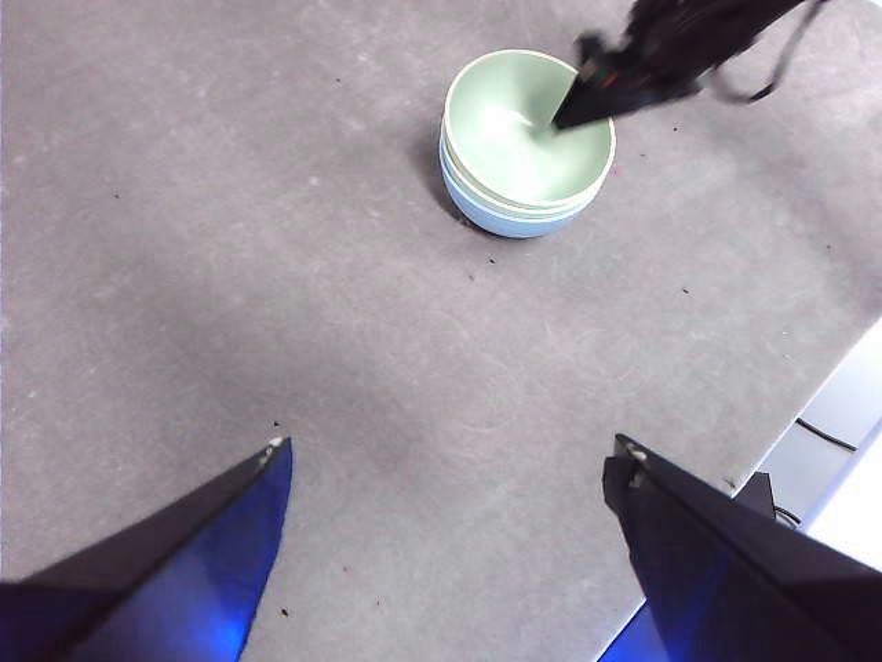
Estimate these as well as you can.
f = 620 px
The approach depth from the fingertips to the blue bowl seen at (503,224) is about 37.4cm.
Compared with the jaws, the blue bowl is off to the right.
